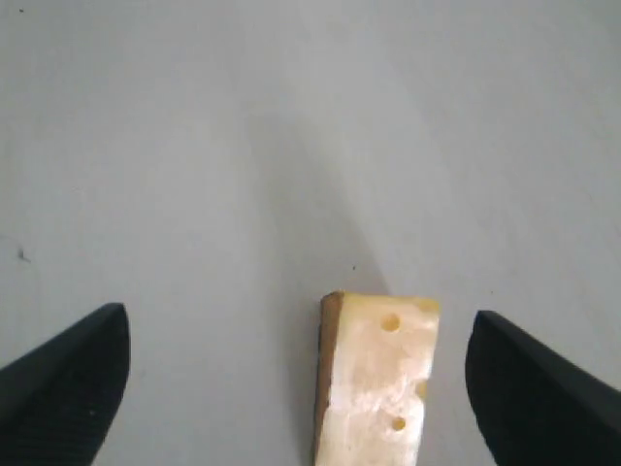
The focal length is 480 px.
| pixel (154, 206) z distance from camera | 21.2 cm. |
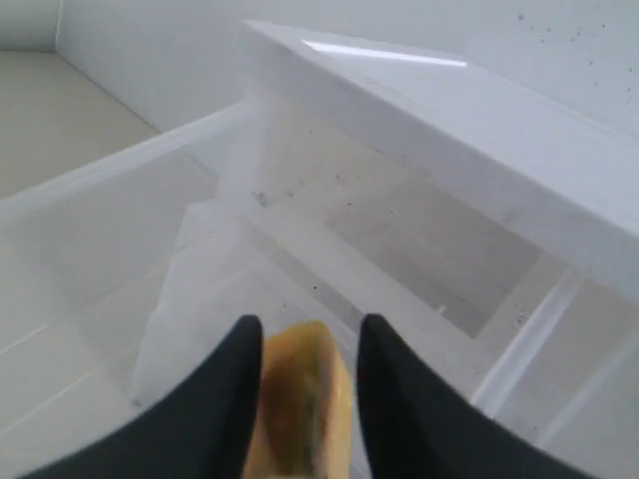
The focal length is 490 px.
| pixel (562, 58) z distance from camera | 34.3 cm. |
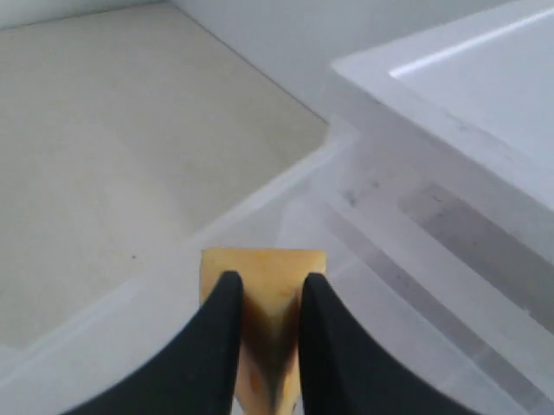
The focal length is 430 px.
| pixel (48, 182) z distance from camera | 42.6 cm. |
